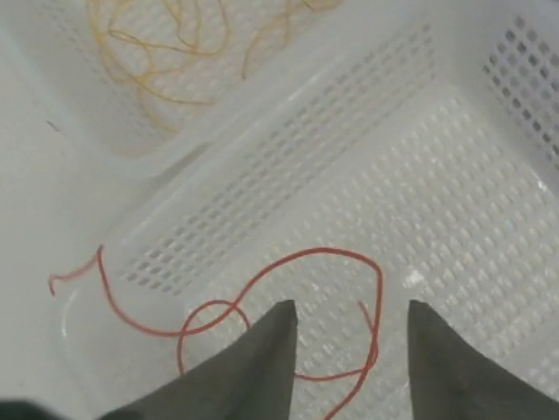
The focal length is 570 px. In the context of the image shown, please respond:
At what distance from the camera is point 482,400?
0.076m

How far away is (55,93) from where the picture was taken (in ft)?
1.174

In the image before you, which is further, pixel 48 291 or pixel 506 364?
pixel 48 291

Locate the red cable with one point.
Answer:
(267,268)

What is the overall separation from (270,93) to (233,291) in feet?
0.521

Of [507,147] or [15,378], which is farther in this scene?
[15,378]

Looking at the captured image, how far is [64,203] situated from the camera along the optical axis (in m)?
0.461

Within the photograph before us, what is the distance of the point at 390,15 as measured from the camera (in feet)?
1.069

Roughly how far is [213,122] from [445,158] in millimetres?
172

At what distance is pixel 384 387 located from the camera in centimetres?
39.2

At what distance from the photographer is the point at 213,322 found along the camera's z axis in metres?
0.421

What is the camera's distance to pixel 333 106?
357mm

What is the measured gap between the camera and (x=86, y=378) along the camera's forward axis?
0.332 meters

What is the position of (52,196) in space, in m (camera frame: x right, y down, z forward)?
(-0.174, -0.010, 0.463)

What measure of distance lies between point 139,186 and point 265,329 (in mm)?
348

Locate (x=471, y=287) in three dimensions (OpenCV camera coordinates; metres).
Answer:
(0.137, 0.055, 0.389)

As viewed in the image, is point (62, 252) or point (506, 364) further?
point (62, 252)

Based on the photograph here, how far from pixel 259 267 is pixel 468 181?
16.5 cm
